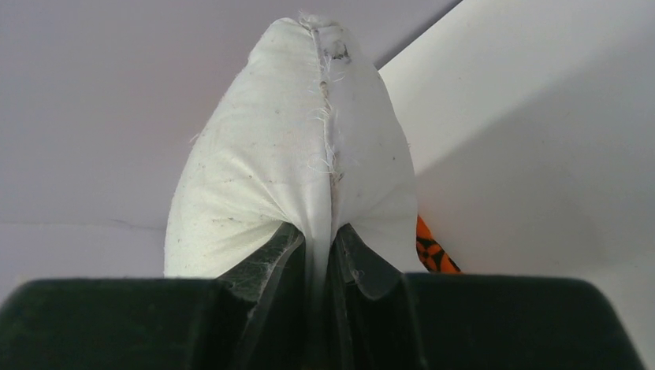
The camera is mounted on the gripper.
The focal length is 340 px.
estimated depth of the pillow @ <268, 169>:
0.13 meters
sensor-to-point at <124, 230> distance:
0.92 meters
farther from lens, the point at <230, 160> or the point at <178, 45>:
The point at <178, 45>
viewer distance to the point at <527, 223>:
0.40 meters
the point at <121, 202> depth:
0.78 meters
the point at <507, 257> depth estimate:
0.41 meters
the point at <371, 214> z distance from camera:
0.14 meters
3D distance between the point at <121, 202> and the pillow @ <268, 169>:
0.80 meters
